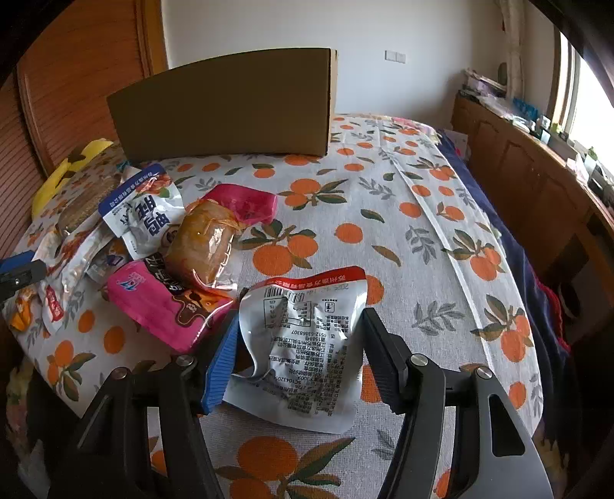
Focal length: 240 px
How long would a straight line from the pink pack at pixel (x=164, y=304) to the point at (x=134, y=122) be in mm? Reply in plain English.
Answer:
Measured in 3D, the distance from the pink pack at pixel (x=164, y=304) to the point at (x=134, y=122) is 277 millimetres.
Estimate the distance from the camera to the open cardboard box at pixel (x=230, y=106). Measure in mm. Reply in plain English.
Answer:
The camera sees the open cardboard box at pixel (x=230, y=106) at a depth of 207 millimetres.
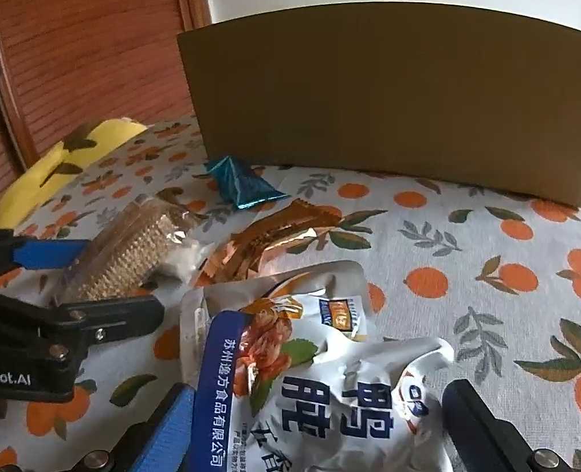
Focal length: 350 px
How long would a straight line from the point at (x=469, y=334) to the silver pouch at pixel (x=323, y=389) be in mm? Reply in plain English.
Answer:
Measured in 3D, the distance from the point at (x=469, y=334) to the silver pouch at pixel (x=323, y=389) is 69 millimetres.
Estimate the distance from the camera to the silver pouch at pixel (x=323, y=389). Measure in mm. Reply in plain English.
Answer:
The camera sees the silver pouch at pixel (x=323, y=389) at a depth of 98 millimetres.
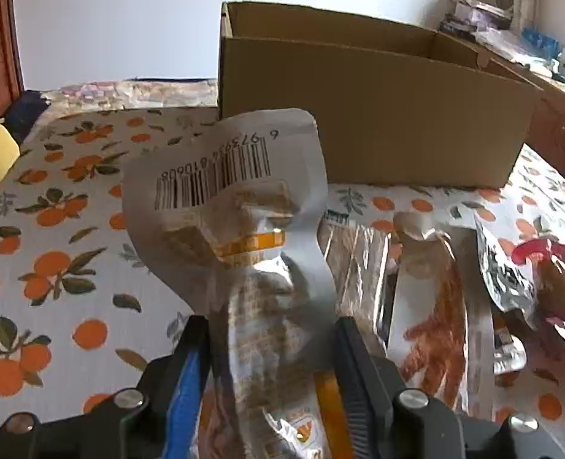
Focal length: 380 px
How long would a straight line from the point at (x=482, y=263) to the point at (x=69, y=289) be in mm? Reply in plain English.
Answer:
Measured in 3D, the distance from the point at (x=482, y=263) to the point at (x=69, y=289) is 254 millimetres.
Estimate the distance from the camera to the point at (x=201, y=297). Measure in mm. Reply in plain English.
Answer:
The camera sees the point at (x=201, y=297) at a depth of 110 millimetres.
